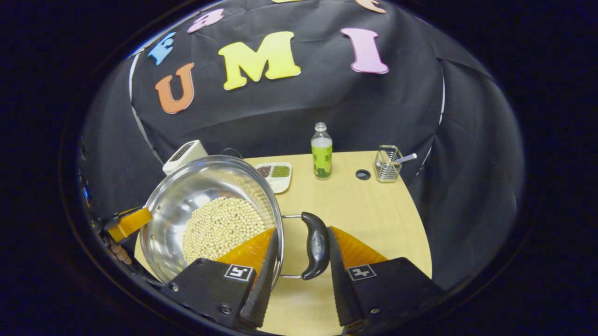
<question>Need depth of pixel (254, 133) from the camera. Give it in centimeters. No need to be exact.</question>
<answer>It's 69 cm away.</answer>
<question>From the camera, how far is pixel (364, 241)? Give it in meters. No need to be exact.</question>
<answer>Estimated at 0.32 m.</answer>
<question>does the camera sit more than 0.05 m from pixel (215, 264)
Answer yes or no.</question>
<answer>Yes</answer>
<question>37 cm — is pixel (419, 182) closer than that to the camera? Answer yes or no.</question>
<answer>No</answer>
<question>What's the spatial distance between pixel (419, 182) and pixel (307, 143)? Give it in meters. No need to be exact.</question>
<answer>Looks like 0.88 m.</answer>
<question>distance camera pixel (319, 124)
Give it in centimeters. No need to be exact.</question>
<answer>The camera is 39 cm from pixel (319, 124).</answer>
